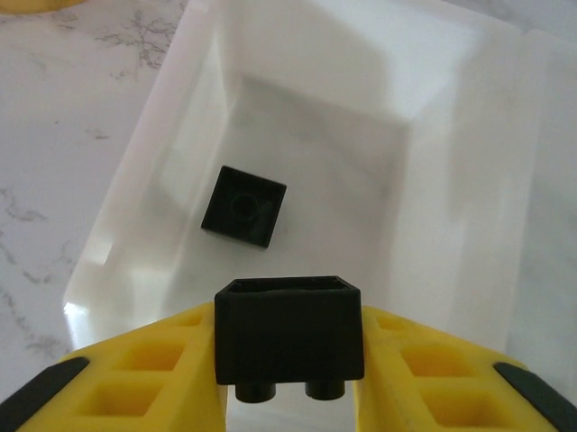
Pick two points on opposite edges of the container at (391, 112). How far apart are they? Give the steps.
True size: about 13.7 cm
Edges: (117, 172), (531, 175)
Size in the image = sqrt((531 - 117)^2 + (175 - 172)^2) = 414 px
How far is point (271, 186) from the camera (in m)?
0.167
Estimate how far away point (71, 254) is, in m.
0.175
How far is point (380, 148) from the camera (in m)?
0.201
